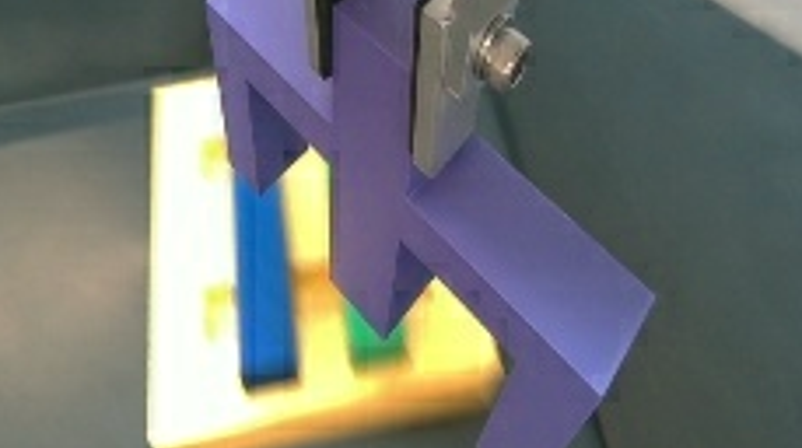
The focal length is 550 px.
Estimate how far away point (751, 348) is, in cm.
32.7
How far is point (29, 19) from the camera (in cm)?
48.5
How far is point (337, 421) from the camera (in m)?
0.372
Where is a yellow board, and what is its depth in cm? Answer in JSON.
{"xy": [201, 414], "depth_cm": 34.8}
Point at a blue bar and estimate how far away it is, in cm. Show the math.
Location: (264, 274)
Edge pixels: (239, 282), (288, 279)
Apparent span = sqrt((288 - 239)^2 + (282 - 279)^2) = 49 px
Real span: about 3.2 cm
Depth = focal length * real span / apparent span = 550 * 3.2 / 49 = 35.9 cm
